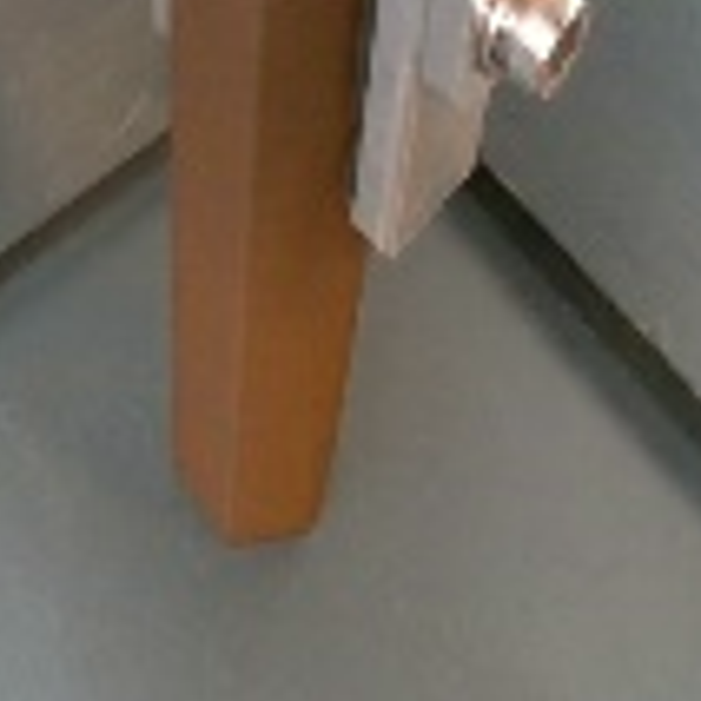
the spot at pixel (638,618) z-depth	20.2cm
the spot at pixel (367,36) z-depth	12.7cm
the spot at pixel (545,261) z-depth	23.8cm
the spot at pixel (578,347) z-depth	22.9cm
the spot at pixel (162,651) z-depth	18.5cm
